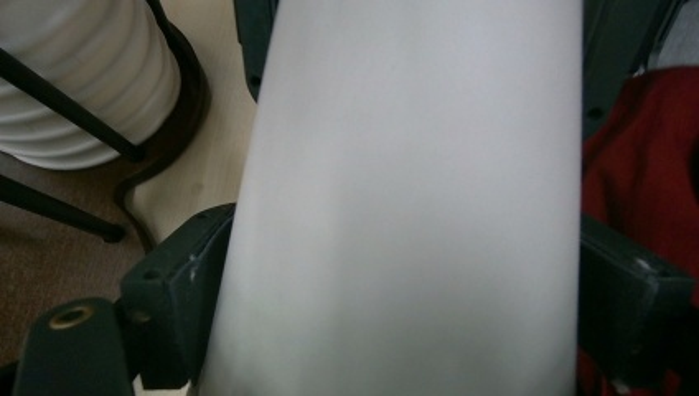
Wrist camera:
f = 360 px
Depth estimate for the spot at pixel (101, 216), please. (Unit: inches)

6.2 inches

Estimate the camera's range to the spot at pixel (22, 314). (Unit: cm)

14.2 centimetres

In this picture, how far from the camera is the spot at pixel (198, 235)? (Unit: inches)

3.0 inches

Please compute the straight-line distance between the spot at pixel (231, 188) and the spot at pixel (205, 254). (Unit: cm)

11.2 centimetres

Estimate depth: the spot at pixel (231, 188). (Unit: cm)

17.9 centimetres

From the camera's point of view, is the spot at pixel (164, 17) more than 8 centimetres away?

yes

